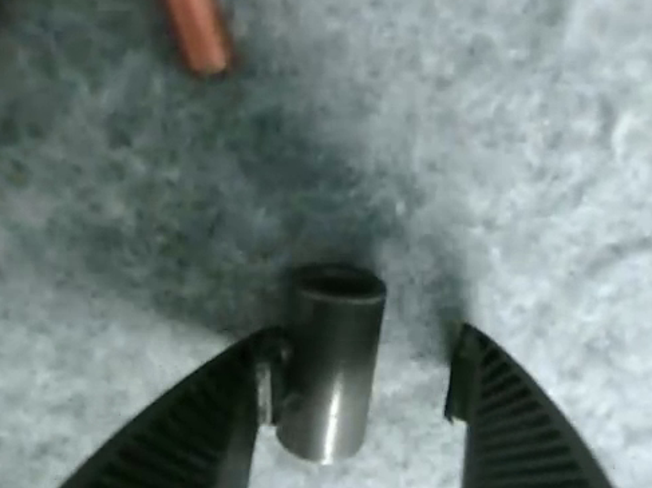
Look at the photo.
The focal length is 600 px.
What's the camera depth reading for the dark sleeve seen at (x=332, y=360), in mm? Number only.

106

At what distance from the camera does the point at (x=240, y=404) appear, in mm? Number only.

102

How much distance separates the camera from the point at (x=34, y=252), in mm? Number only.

117

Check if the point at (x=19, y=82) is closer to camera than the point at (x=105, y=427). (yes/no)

Yes

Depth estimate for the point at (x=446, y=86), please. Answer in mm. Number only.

106

